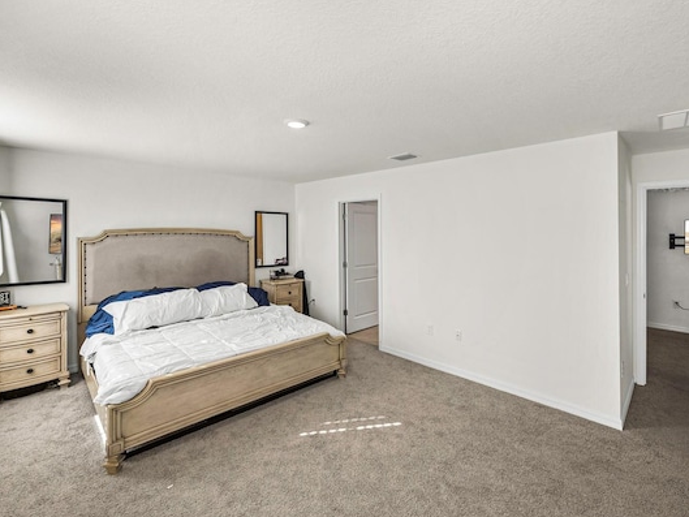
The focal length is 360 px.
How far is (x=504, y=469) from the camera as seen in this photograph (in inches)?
89.3

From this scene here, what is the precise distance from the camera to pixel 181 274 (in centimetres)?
455

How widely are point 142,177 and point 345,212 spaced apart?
2.49 meters

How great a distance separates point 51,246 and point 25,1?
3.21 m

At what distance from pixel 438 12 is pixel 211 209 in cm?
415

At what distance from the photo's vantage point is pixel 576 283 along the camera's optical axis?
9.44 feet

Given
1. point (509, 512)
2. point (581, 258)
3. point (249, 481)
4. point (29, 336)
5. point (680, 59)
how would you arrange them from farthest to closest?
point (29, 336), point (581, 258), point (249, 481), point (509, 512), point (680, 59)

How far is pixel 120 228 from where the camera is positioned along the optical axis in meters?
4.20

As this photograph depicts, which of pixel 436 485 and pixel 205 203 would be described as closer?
pixel 436 485

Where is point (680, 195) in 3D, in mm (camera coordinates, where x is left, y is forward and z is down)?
(-4911, 4884, -915)

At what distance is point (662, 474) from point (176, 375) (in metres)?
3.21

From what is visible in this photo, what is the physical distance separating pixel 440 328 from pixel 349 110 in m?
2.58

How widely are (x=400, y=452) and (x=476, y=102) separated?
91.9 inches

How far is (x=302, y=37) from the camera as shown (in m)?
1.44

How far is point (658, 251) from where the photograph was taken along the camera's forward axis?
515cm

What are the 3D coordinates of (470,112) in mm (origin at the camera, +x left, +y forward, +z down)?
(-829, 2263, -955)

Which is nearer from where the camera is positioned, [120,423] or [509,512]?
[509,512]

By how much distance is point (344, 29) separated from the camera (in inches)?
53.9

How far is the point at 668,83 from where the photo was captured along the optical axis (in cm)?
172

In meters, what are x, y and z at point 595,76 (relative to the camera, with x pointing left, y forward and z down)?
(-1.26, 1.68, -0.91)

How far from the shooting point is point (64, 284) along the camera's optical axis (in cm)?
392

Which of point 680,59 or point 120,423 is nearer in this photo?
point 680,59

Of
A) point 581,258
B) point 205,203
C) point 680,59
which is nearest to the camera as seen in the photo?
point 680,59
